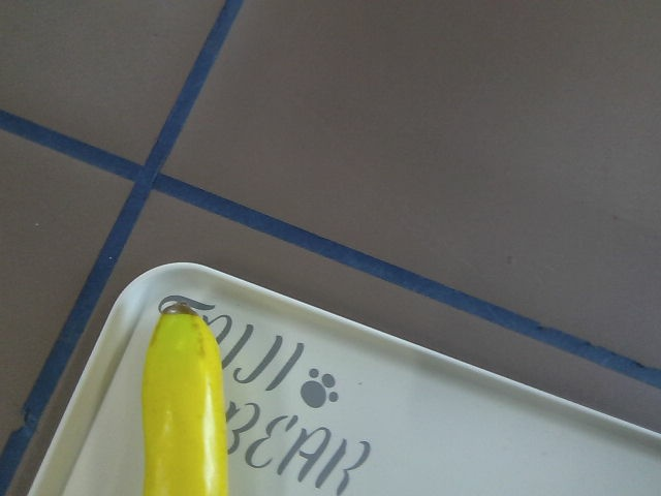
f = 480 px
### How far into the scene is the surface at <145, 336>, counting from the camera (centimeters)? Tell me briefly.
The distance between the lens and the surface at <145, 336> is 24.6 centimeters.

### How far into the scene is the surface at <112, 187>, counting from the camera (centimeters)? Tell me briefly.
The distance between the lens and the surface at <112, 187> is 25.9 centimeters.

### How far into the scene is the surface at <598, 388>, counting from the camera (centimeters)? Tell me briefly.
The distance between the lens and the surface at <598, 388> is 26.8 centimeters.

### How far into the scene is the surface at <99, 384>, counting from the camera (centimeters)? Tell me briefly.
The distance between the lens and the surface at <99, 384> is 23.6 centimeters.

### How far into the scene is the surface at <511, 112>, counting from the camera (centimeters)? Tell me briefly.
The distance between the lens and the surface at <511, 112> is 29.2 centimeters.

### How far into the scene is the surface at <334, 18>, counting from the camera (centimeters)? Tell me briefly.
The distance between the lens and the surface at <334, 18> is 29.0 centimeters.

